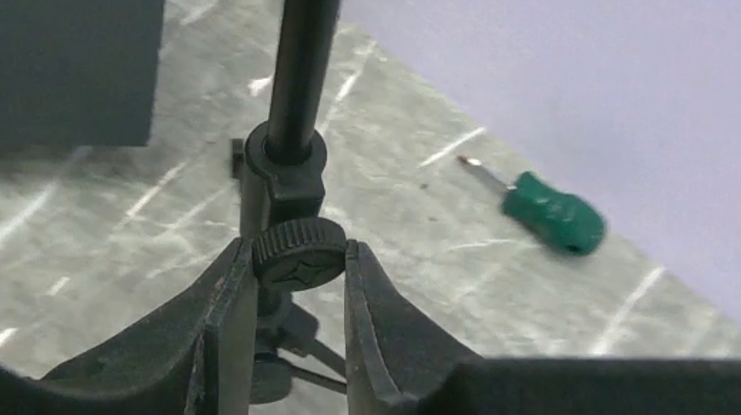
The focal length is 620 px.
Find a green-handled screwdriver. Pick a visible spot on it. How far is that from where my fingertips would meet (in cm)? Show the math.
Where the fingertips would meet: at (299, 256), depth ≈ 14.9 cm
Green-handled screwdriver: at (554, 213), depth ≈ 36.3 cm
Forward = object depth - fingertip depth = 36.3 - 14.9 = 21.4 cm
Right of the fingertips ≈ 14.1 cm
Down from the fingertips ≈ 0.2 cm
Straight-line distance = sqrt(forward^2 + right^2 + down^2) = sqrt(21.4^2 + 14.1^2 + 0.2^2) = 25.6 cm
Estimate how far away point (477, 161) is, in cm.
39.3
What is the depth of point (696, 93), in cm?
33.1
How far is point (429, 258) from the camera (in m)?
0.35
